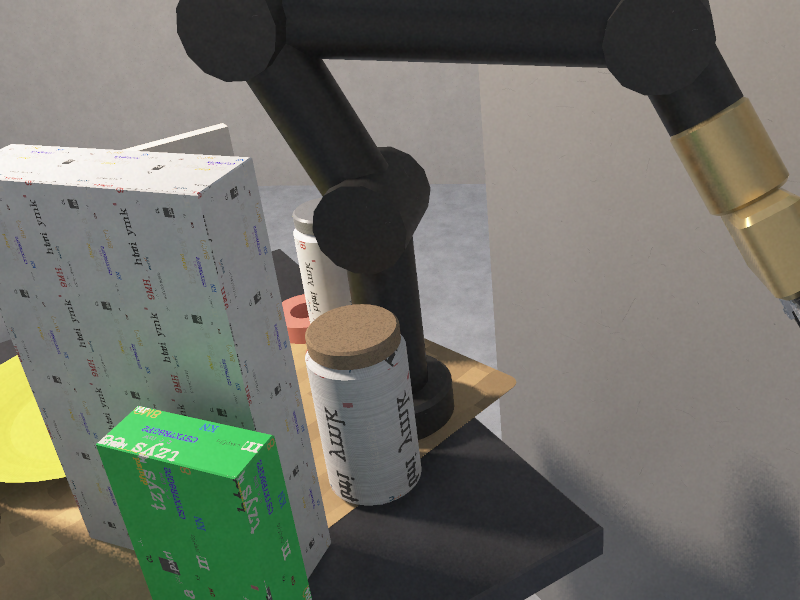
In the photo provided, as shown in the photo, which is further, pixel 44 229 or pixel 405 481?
pixel 405 481

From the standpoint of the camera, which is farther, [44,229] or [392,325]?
[392,325]

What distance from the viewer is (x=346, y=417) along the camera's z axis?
1.978ft

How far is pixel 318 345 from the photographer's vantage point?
0.591m

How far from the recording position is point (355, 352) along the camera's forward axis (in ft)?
1.901

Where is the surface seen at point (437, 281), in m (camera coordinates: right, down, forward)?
(0.113, -0.056, 2.564)

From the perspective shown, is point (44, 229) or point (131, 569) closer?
point (44, 229)

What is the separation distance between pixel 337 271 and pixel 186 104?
274.1 cm

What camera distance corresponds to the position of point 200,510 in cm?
46.6

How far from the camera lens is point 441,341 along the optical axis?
2276mm

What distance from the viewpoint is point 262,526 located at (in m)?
0.467

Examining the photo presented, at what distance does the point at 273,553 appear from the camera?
481mm

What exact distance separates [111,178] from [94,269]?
0.193ft

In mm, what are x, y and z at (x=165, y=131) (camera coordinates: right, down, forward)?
(-929, -668, 3380)

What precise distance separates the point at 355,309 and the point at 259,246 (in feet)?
0.493

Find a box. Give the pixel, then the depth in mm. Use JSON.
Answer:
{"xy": [148, 311], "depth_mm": 494}

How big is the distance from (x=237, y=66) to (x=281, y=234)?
95.39 inches

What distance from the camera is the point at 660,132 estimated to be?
875mm
